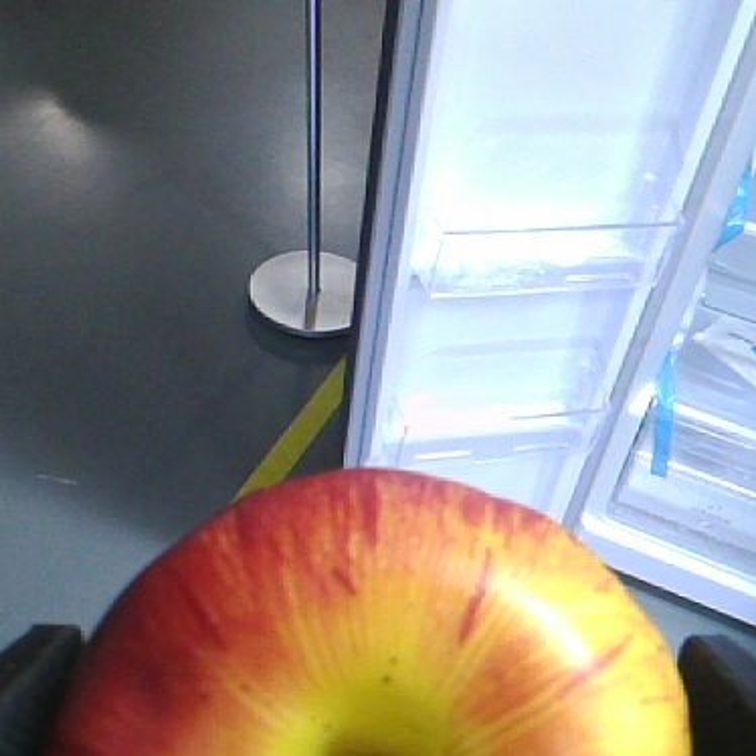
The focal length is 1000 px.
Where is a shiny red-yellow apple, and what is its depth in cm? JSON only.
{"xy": [370, 708], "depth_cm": 9.7}
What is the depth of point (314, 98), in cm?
176.1
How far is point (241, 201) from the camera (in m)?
2.35
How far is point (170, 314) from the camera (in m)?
2.04
